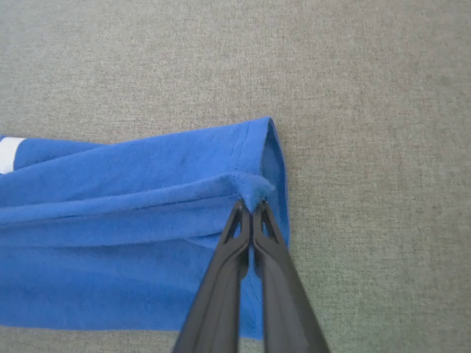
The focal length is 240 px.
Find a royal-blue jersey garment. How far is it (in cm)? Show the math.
Position in the image: (82, 223)
Edges: (107, 145), (117, 329)
Size in pixels = √((117 - 107)² + (329 - 145)²) = 184 px
Actual size ≈ 10.7 cm
Distance from the camera = focal length × actual size / size in pixels = 240 × 10.7 / 184 = 14.0 cm
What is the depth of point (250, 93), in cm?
16.7
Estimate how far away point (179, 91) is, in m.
0.17
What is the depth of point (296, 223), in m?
0.14
